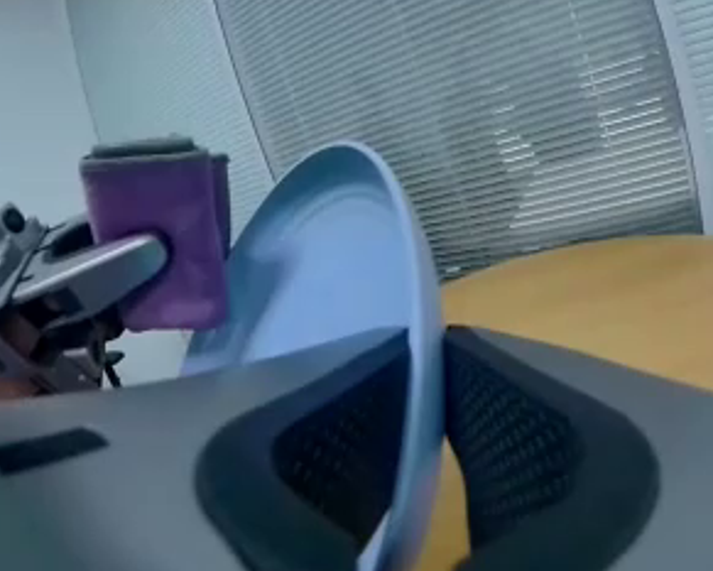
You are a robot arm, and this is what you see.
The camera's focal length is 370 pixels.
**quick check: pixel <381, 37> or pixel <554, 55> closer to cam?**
Pixel <554, 55>.

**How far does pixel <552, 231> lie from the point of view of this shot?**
773 mm.

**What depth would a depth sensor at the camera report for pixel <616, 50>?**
490 mm.

